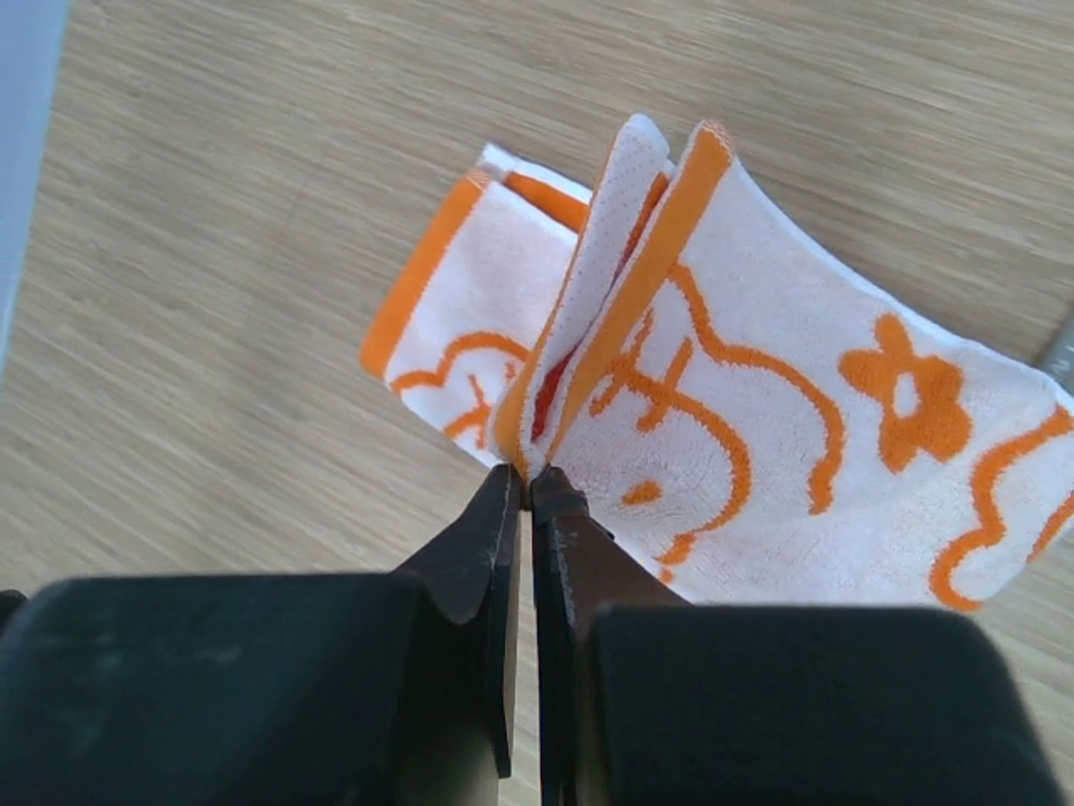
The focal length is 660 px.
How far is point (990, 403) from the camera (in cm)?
23.6
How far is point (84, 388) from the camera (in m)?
0.39
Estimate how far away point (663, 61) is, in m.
0.27
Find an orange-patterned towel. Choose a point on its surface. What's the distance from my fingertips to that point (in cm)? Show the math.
Where the fingertips would meet: pixel (527, 481), depth ≈ 14.9 cm
Orange-patterned towel: pixel (777, 435), depth ≈ 26.3 cm
Forward = object depth - fingertip depth = 26.3 - 14.9 = 11.4 cm
Right of the fingertips ≈ 9.8 cm
Down from the fingertips ≈ -0.5 cm
Total distance = sqrt(forward^2 + right^2 + down^2) = sqrt(11.4^2 + 9.8^2 + (-0.5)^2) = 15.0 cm
